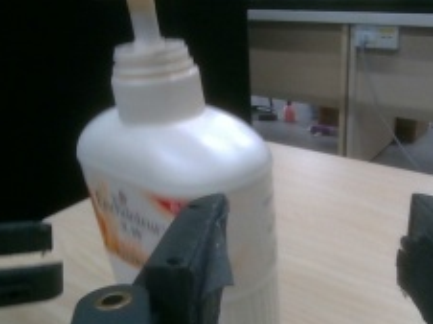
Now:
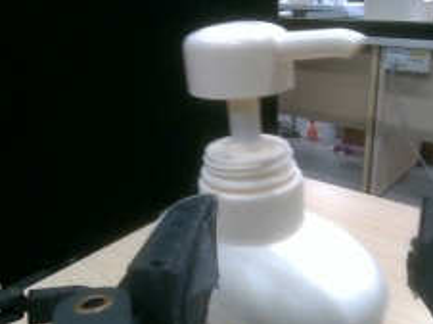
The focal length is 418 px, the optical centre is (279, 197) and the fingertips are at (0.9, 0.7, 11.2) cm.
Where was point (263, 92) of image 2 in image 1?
out of view
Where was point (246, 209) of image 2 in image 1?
[144, 92]
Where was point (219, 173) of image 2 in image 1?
[122, 65]
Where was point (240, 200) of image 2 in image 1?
[139, 85]
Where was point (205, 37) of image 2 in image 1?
out of view
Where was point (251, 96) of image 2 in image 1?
out of view
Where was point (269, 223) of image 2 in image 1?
[167, 105]
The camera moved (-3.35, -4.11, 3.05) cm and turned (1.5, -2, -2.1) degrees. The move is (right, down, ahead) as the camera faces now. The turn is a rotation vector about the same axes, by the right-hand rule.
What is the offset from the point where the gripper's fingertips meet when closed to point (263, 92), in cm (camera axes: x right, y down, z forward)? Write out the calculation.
In image 1: out of view, so can't triangulate
Estimated depth ≈ 11.9 cm
Right of the camera = (x - centre x) · depth / focal length = (263 - 279) · 11.9 / 418 = -0.5 cm
Down from the camera = (y - centre y) · depth / focal length = (92 - 197) · 11.9 / 418 = -3.0 cm
From the fingertips = (right, down, depth) - fingertips = (-0.5, -3.0, 11.9) - (0.9, 0.7, 11.2) = (-1.4, -3.7, 0.7) cm
Would the fingertips close on that exact spot? no
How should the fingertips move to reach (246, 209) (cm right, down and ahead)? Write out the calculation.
In image 1: (144, 92)
Lens distortion: small
Without the rotation = (144, 92) rotated by (-1.5, 2, 2.1) degrees = (164, 100)
Parallax in y = 100 - 209 = -109 px
Pixels from centre = 100 - 197 = -97 px
Depth = (focal length · move down - pixels from centre · move ahead) / parallax = (418 · (-4.11) - (-97) · 3.05) / (-109) = (-1717.98 - (-295.85)) / (-109) = -1422.13 / (-109) = 13.0 cm
Right of the camera = (x - centre x) · depth / focal length = (246 - 279) · 13.0 / 418 = -1.0 cm
Down from the camera = (y - centre y) · depth / focal length = (209 - 197) · 13.0 / 418 = 0.4 cm
From the fingertips = (right, down, depth) - fingertips = (-1.0, 0.4, 13.0) - (0.9, 0.7, 11.2) = (-1.9, -0.3, 1.8) cm
Would the fingertips close on that exact spot? no
